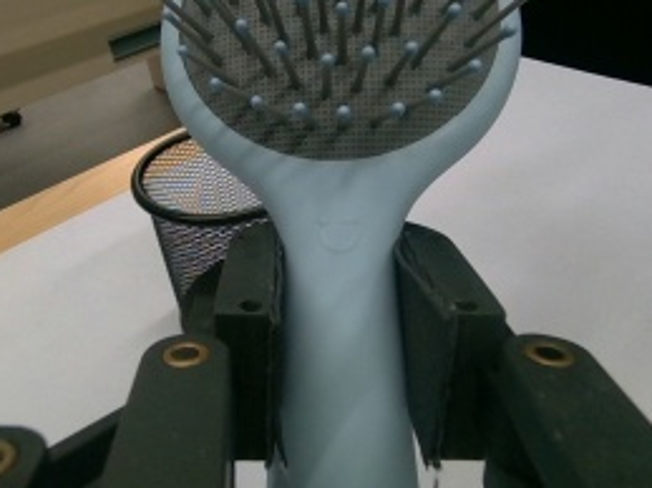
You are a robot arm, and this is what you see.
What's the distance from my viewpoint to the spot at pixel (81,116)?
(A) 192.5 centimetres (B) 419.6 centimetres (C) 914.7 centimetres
A
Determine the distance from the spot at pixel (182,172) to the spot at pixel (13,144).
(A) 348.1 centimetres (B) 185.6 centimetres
B
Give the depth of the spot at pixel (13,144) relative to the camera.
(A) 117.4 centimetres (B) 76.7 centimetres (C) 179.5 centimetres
C
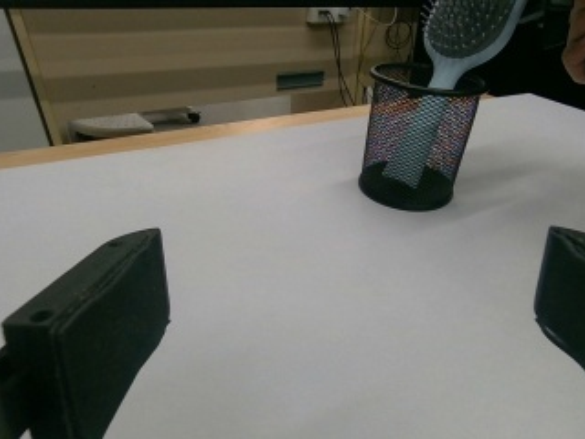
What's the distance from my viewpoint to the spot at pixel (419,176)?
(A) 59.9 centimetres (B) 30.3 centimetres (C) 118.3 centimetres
B
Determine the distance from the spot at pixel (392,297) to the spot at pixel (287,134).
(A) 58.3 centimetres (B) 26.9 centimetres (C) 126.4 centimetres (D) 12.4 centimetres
B
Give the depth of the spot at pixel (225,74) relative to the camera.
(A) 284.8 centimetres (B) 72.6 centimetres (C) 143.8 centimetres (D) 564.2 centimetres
C
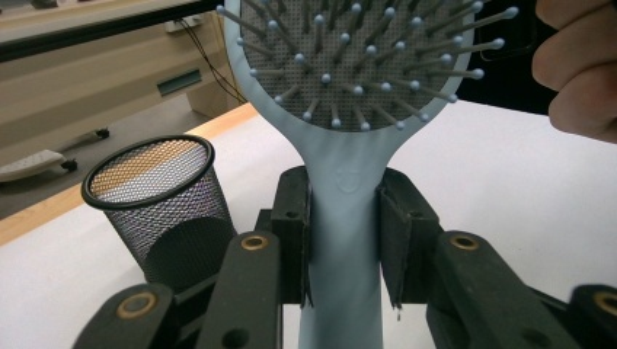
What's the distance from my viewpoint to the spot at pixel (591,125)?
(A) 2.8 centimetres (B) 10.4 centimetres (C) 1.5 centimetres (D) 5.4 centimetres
B
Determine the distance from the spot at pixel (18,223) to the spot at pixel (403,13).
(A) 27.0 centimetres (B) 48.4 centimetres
B
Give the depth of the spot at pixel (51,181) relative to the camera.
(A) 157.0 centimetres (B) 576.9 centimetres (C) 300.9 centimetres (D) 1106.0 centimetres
A
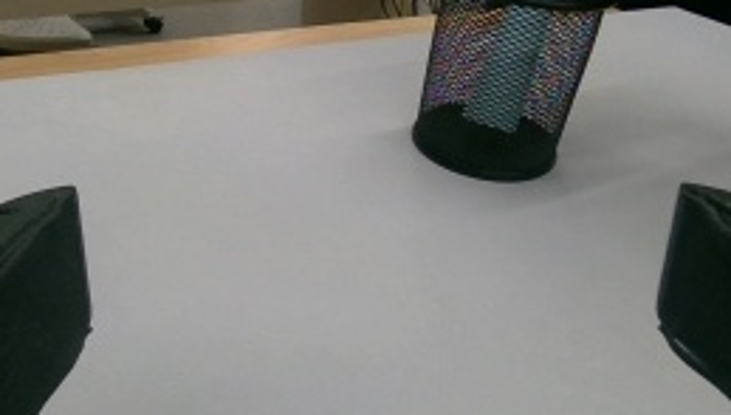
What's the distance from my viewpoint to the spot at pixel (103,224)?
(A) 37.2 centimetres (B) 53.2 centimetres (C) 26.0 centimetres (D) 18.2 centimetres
C
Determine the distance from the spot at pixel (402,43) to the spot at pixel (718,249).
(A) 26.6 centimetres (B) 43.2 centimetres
B
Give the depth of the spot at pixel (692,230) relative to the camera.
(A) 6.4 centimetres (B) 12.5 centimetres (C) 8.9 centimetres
C
